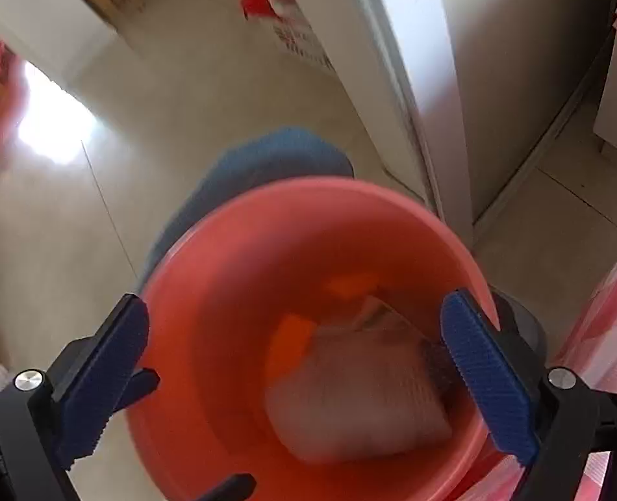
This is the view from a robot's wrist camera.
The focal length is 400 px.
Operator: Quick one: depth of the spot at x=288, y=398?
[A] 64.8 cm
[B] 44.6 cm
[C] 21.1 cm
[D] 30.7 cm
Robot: D
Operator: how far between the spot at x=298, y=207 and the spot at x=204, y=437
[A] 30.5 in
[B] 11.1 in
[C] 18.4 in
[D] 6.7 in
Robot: D
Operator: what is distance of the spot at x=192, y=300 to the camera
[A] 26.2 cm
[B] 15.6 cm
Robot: A
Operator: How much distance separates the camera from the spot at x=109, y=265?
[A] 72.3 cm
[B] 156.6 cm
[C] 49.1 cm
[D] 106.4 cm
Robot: D
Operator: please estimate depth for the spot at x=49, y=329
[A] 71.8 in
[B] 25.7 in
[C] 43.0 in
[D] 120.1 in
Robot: C
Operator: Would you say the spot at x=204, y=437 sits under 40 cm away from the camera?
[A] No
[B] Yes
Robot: B
